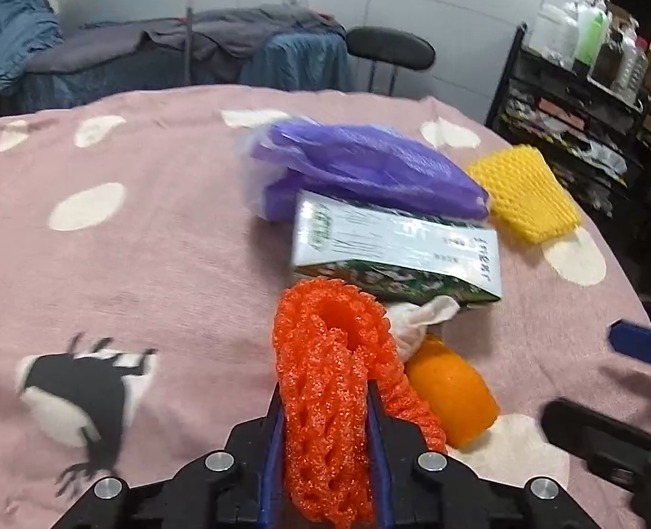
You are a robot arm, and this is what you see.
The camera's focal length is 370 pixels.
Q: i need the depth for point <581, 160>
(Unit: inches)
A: Somewhere near 24.0 inches.
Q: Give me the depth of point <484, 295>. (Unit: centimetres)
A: That's 20.1 centimetres.
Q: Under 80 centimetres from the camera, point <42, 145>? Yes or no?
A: Yes.
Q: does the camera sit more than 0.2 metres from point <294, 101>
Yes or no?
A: Yes.
